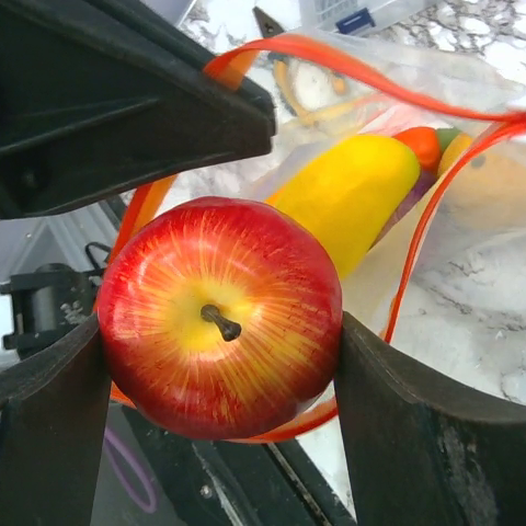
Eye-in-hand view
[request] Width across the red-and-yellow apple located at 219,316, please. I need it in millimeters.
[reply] 67 millimeters
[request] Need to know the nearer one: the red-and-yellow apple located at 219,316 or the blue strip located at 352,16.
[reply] The red-and-yellow apple
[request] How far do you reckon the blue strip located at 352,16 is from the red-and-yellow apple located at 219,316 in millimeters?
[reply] 322 millimeters
